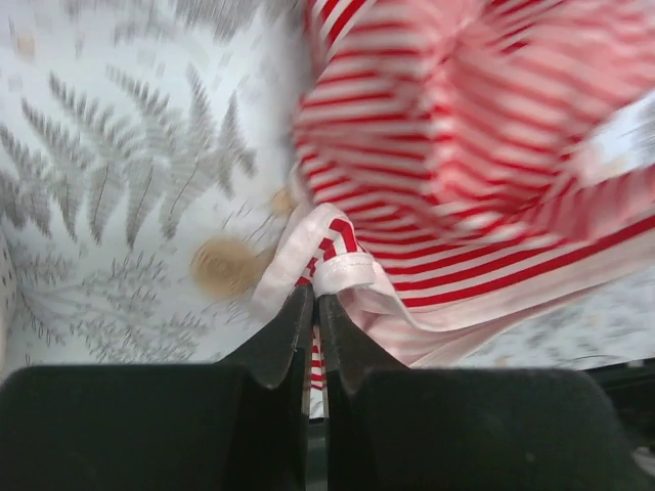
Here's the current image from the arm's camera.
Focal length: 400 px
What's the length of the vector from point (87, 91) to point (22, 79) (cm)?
3.1
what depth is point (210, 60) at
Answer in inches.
9.2
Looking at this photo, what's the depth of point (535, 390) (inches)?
1.3
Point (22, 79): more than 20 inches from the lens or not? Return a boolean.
False
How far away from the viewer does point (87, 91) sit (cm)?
22.0
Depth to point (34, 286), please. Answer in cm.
22.7
